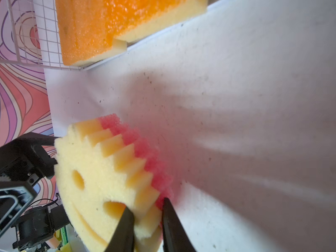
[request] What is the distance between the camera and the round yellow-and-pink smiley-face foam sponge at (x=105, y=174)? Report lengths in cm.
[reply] 7.7 cm
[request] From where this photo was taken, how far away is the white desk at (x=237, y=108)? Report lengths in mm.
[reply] 84 mm
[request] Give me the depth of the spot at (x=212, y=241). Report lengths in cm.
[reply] 10.9 cm
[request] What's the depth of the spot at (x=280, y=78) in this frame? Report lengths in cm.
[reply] 7.1 cm
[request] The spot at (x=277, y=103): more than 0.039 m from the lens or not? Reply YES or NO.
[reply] YES
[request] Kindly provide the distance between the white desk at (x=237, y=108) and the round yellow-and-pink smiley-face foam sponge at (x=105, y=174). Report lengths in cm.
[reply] 8.1 cm
